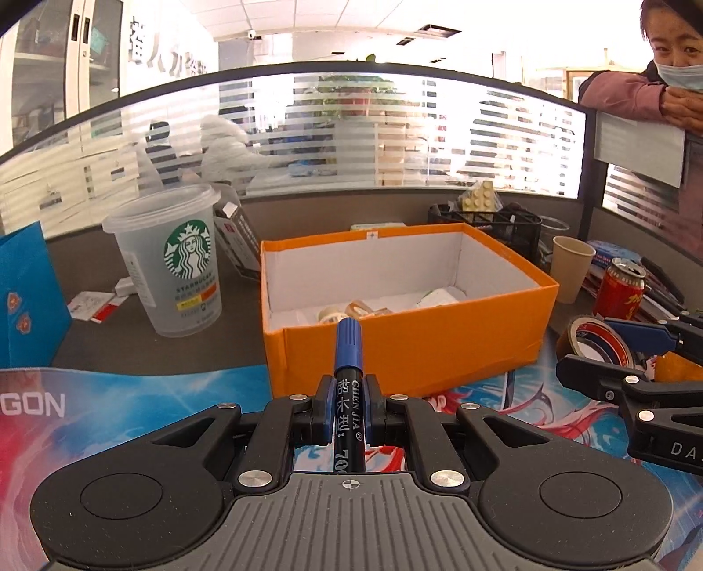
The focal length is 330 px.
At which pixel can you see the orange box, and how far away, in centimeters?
(408, 346), 26.1 centimeters

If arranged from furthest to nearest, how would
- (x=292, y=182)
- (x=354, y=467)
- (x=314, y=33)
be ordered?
1. (x=314, y=33)
2. (x=292, y=182)
3. (x=354, y=467)

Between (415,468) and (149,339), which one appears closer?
(415,468)

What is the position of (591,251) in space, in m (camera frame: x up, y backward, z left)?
(0.083, -0.422, -0.385)

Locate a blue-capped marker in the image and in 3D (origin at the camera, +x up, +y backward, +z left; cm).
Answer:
(349,346), at (-2.2, -16.1, 0.2)

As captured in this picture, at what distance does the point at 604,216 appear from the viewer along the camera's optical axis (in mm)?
551

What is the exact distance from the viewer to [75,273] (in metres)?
0.49

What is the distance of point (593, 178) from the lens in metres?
0.55

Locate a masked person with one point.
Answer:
[650, 92]

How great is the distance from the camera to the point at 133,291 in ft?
1.62

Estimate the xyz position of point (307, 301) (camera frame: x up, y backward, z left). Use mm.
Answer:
(2, -444, 62)

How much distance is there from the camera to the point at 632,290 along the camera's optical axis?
0.30 metres

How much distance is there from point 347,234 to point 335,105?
0.749ft

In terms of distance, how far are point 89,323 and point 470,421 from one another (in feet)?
1.90

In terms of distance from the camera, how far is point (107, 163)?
414mm

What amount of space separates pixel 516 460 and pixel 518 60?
604.8 centimetres

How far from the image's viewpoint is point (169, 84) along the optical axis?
37.5 cm

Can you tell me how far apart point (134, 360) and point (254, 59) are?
511.9 centimetres

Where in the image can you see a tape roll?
(330, 313)

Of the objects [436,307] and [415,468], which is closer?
[415,468]

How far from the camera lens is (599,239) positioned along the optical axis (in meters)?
0.57
